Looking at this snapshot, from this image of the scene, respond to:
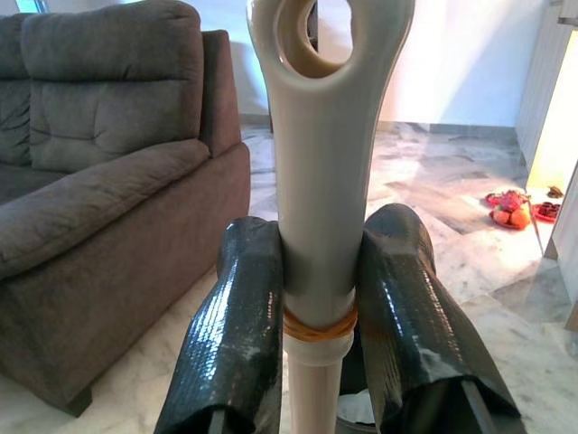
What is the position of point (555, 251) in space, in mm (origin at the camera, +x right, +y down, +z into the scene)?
(962, 126, 1338)

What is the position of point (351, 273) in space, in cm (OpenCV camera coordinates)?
(1.5, 1.4, 9.3)

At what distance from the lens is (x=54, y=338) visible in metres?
0.805

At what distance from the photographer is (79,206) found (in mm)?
815

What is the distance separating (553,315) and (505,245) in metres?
0.382

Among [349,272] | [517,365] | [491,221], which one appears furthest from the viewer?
[491,221]

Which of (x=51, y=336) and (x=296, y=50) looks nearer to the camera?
(x=296, y=50)

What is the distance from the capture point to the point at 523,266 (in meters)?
1.340

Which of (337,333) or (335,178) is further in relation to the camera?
(337,333)

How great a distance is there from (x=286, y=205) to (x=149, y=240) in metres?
0.916

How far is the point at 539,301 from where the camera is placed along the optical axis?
1182 mm

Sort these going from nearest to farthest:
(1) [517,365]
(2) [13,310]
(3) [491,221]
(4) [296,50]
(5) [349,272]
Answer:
(4) [296,50]
(5) [349,272]
(2) [13,310]
(1) [517,365]
(3) [491,221]

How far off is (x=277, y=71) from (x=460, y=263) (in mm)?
1464

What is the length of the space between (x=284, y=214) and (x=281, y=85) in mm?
30

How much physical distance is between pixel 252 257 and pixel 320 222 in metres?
0.016

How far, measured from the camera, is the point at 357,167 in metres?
0.074

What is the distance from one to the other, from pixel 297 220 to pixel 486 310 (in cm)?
127.6

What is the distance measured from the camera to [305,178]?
76mm

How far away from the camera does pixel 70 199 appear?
82.5 cm

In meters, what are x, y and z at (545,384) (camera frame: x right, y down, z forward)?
(0.640, 0.423, 0.930)

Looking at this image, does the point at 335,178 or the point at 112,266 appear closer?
the point at 335,178

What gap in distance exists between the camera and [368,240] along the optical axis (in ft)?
0.273

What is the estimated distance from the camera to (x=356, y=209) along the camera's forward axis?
79 millimetres
